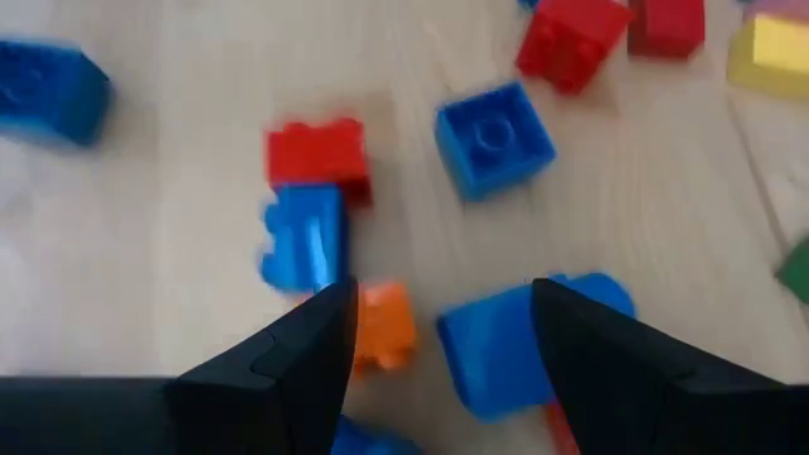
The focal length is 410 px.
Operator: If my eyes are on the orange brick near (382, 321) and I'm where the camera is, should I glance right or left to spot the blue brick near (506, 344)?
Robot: Right
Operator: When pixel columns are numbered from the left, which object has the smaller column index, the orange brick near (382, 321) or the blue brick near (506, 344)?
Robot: The orange brick
